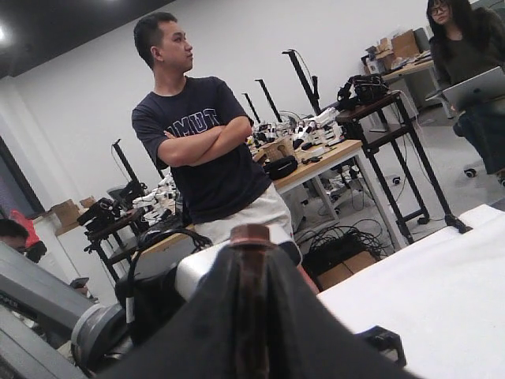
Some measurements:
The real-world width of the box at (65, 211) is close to 0.18 m.
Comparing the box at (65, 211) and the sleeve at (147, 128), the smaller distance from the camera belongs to the sleeve.
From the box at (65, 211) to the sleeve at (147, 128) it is 2.41 m.
